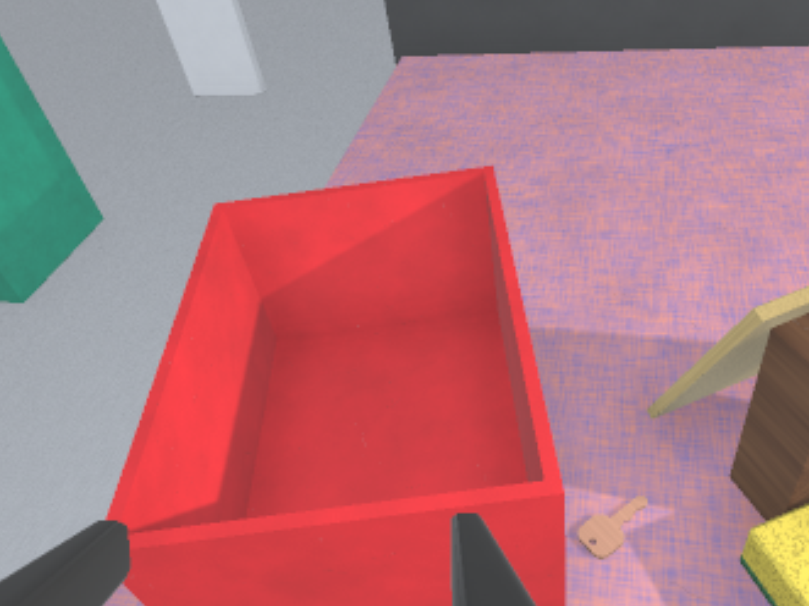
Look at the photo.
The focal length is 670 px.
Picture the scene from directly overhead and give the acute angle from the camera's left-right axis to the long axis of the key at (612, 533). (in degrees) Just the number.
32
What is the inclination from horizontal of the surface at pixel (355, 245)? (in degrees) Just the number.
90
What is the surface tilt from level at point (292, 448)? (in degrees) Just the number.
0
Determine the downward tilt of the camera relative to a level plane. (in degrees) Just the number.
42
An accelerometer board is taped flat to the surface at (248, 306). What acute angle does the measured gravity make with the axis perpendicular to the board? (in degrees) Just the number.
90
